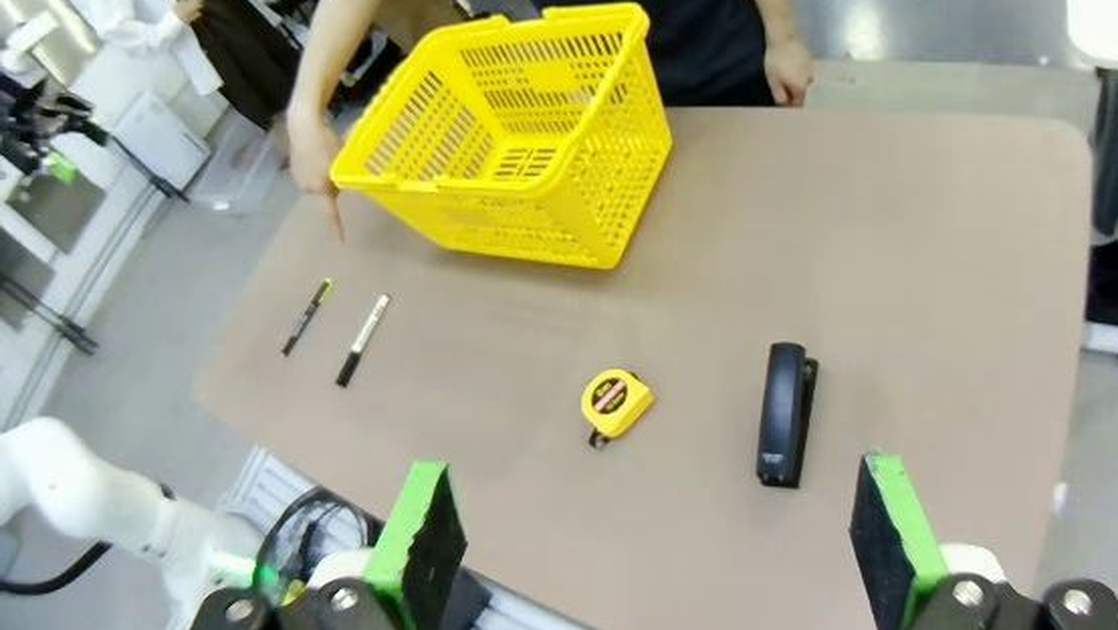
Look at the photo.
> Measure the stapler for me, longest side. Answer in centimeters.
12.0
> What distance is the stapler from the camera at (centimeters)?
57.4
